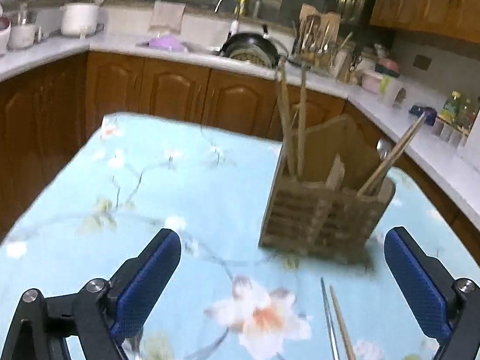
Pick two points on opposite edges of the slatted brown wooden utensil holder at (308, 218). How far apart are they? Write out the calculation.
Physical size ≈ 19.2 cm
Edges: (316, 257), (350, 117)
Size in the image = √((350 - 316)² + (257 - 117)²) = 144 px
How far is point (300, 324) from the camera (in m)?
0.25
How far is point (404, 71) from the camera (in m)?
1.71
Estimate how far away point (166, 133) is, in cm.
54.3
